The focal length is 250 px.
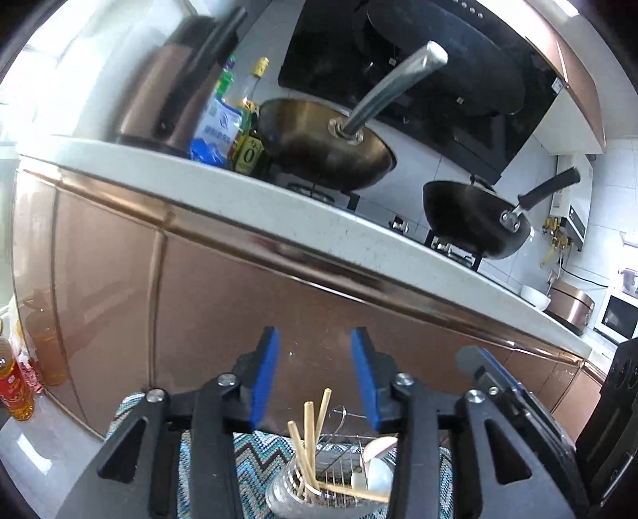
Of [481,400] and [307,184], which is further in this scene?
[307,184]

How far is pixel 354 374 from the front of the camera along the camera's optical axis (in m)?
0.296

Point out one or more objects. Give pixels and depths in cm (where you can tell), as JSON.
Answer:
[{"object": "wire rack", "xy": [343, 459]}, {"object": "zigzag-patterned cloth", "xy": [251, 451], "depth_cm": 27.0}, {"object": "clear glass holder", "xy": [287, 491]}]

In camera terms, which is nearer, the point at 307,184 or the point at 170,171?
the point at 170,171

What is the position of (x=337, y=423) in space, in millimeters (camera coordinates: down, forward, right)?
(240, 325, 34)

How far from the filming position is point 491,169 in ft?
2.289

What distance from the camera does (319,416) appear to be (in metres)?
0.195

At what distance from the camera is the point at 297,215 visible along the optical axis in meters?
0.233

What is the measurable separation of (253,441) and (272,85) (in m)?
0.975

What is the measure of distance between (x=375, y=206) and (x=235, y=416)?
816 mm

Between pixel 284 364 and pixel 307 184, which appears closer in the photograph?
pixel 284 364

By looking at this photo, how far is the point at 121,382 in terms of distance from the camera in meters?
0.294

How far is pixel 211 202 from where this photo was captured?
226 mm

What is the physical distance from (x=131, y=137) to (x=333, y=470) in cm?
56.8

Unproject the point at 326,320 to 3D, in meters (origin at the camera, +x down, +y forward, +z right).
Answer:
(0.058, 0.272, 0.012)

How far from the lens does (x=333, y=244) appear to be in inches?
9.55

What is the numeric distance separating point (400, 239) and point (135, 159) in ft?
1.029

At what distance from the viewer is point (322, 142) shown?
0.390 m
